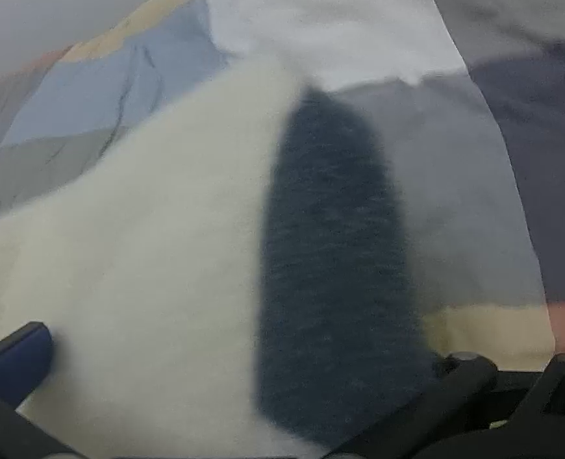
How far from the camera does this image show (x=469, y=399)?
78 mm

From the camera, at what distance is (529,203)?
0.20 metres

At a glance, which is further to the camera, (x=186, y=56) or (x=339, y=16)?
(x=186, y=56)

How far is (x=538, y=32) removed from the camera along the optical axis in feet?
0.77

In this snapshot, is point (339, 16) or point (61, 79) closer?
point (339, 16)

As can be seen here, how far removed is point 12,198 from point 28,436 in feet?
0.99

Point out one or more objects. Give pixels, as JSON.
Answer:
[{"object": "sweater", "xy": [132, 252]}]

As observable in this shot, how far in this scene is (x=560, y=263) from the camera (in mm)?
173

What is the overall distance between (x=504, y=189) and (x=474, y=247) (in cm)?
3.6

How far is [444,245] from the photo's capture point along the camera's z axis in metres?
0.20

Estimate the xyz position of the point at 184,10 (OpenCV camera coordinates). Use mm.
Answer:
(-84, -200, 400)

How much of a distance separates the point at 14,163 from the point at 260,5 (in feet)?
0.77

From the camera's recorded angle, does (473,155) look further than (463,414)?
Yes

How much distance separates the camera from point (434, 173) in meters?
0.23

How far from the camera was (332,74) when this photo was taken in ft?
0.98

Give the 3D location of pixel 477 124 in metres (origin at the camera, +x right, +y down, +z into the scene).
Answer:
(0.105, -0.054, 0.237)

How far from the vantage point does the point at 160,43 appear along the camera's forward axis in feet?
1.31
